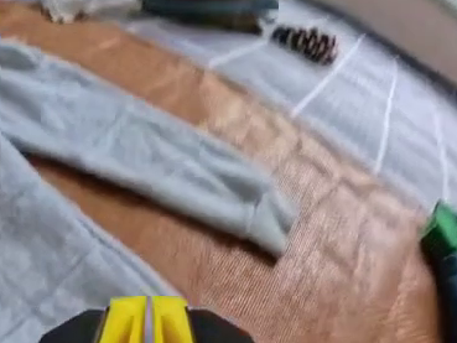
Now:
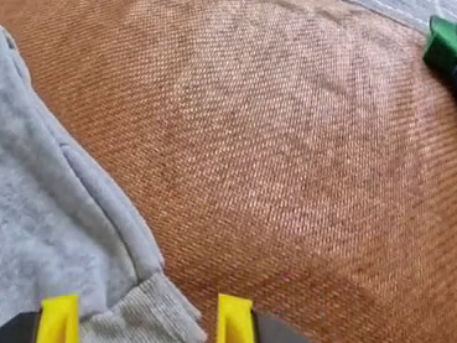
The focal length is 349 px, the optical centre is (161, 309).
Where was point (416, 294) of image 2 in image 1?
out of view
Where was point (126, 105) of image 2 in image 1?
[166, 232]
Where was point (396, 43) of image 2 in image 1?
[400, 223]
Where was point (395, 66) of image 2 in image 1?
[394, 246]
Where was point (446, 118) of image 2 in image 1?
[424, 303]
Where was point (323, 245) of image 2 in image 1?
out of view
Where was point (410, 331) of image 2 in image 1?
out of view
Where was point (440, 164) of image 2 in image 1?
out of view
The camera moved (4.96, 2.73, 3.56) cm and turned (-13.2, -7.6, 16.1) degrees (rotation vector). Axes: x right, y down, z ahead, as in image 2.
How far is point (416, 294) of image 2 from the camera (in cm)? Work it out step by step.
Match in image 1: out of view, so can't triangulate
Depth ≈ 25.1 cm
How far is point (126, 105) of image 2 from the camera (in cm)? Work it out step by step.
Match in image 1: (166, 232)
Lens distortion: too large to triangulate
Depth ≈ 29.9 cm
